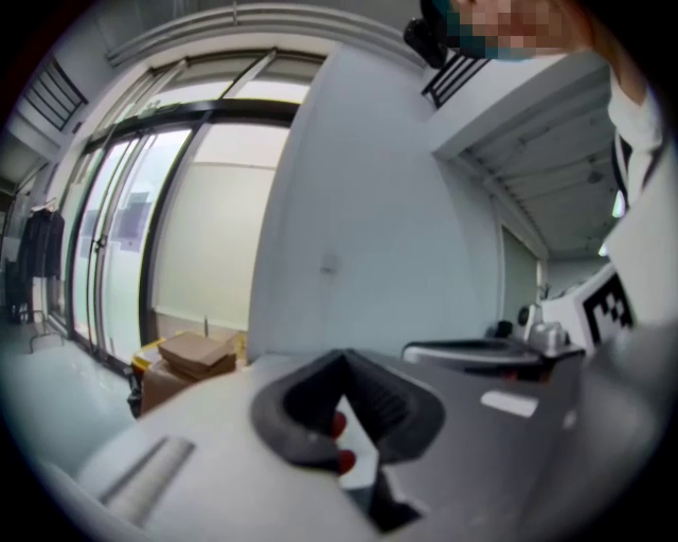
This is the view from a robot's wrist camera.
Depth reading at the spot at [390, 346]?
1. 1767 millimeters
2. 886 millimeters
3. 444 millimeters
2
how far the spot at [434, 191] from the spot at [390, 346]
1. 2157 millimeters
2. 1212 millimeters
2
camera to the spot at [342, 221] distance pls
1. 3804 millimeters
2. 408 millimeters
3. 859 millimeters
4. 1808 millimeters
3
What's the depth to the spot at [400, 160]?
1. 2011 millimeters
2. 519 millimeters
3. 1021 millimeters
3
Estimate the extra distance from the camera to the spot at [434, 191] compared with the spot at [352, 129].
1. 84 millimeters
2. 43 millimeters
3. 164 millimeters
3
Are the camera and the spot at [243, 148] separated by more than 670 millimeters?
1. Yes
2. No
1
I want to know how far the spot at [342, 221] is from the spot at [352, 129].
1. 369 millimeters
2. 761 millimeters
2
